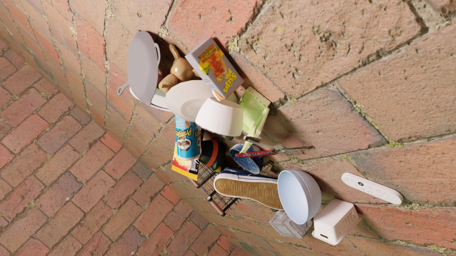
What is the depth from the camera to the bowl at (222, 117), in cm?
77.1
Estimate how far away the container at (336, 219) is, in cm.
86.8
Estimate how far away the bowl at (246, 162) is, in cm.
98.6
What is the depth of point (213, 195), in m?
1.198
